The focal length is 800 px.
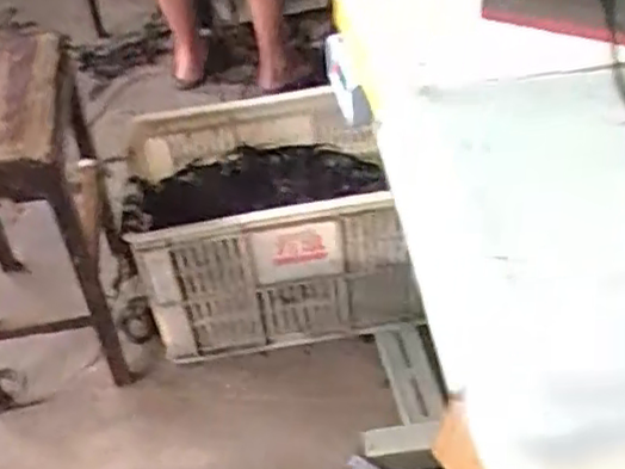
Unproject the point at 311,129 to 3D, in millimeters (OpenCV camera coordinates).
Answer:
(-3, -210, 1621)

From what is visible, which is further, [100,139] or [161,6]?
[161,6]

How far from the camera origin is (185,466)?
1.381 metres

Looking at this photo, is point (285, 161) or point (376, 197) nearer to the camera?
point (376, 197)

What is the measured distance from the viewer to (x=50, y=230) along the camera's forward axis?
6.496 feet

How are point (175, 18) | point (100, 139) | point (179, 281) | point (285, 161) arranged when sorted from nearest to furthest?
1. point (179, 281)
2. point (285, 161)
3. point (100, 139)
4. point (175, 18)

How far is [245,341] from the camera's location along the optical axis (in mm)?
1493

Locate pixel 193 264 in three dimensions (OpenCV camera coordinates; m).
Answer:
(-0.206, 0.052, 1.379)

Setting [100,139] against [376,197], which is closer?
[376,197]

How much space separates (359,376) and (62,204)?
0.588 meters

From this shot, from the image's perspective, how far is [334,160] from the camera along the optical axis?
62.61 inches

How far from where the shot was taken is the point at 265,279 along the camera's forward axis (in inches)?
55.86

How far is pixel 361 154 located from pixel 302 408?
51.9 centimetres

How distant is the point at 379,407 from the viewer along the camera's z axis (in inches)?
54.78

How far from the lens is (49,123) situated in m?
1.335

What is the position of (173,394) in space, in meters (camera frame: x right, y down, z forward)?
(-0.258, 0.296, 1.463)

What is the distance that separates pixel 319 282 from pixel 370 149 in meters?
0.318

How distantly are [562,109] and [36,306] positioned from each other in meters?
1.300

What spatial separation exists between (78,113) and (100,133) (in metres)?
0.689

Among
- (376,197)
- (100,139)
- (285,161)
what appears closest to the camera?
(376,197)

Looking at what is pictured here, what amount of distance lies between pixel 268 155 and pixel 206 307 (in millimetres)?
335

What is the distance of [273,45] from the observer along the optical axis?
101.21 inches

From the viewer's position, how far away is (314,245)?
4.399ft
